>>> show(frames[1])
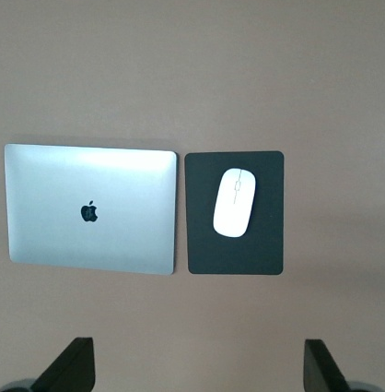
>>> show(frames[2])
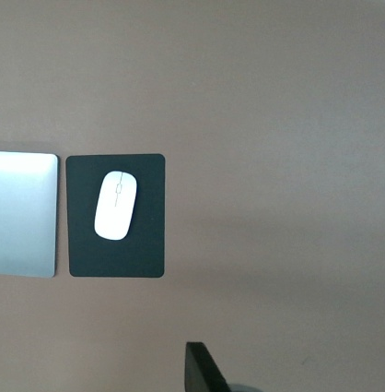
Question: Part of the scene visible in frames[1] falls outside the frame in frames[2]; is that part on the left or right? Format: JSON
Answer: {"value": "left"}

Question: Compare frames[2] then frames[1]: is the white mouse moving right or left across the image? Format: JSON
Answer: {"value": "right"}

